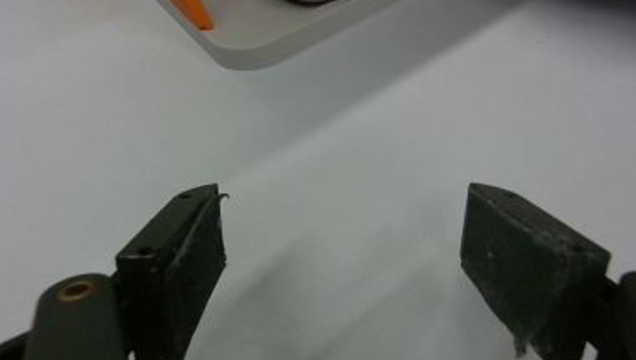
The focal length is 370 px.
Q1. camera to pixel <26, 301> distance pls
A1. 11.9 centimeters

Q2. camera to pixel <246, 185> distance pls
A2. 14.0 centimeters

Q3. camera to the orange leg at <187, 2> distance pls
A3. 17.6 centimeters

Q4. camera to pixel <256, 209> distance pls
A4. 13.4 centimeters

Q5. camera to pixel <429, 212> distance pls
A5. 12.9 centimeters

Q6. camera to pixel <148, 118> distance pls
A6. 16.5 centimeters

